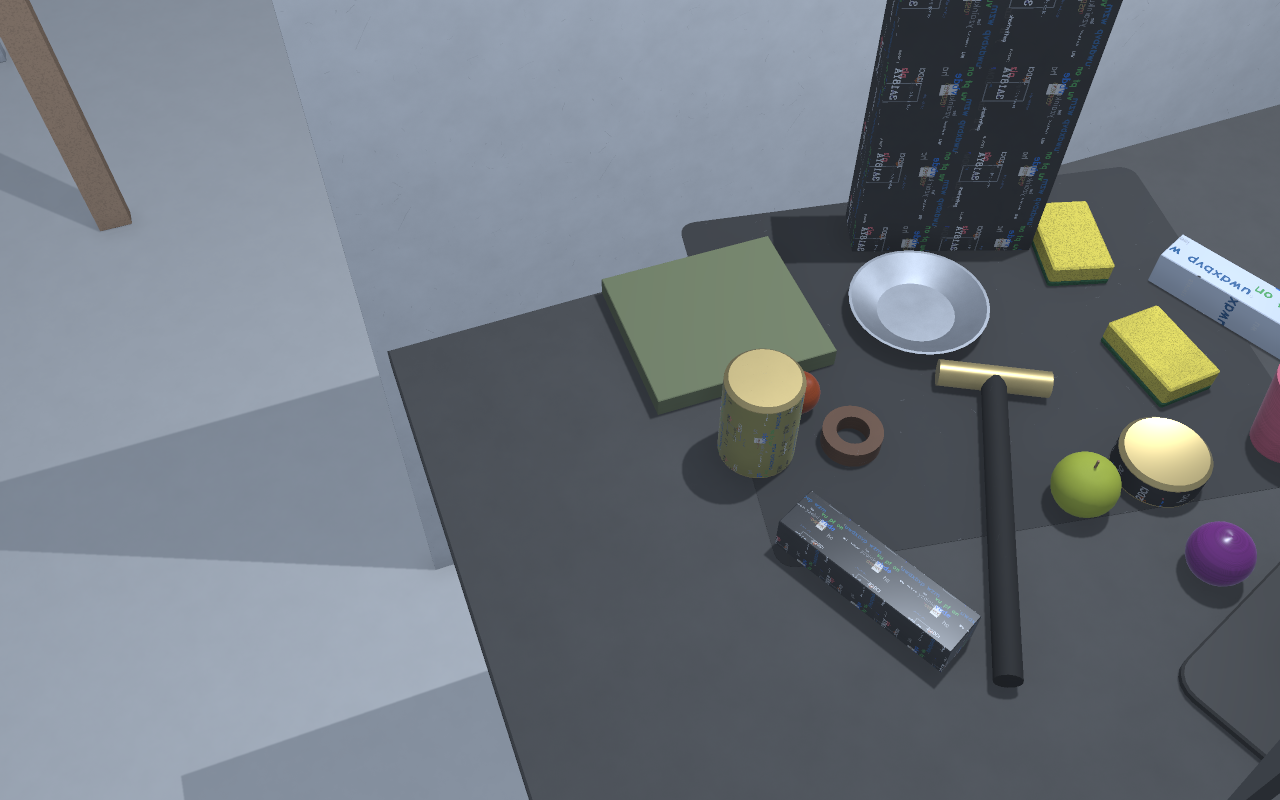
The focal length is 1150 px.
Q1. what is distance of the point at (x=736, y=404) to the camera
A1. Around 1016 mm

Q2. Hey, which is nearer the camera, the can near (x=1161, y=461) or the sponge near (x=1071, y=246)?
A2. The can

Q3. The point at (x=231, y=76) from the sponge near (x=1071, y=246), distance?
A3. Around 2362 mm

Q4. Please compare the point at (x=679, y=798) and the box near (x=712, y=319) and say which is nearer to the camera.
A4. The point at (x=679, y=798)

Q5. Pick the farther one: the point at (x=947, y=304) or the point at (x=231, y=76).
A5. The point at (x=231, y=76)

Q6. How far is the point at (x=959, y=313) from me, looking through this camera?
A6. Around 1212 mm

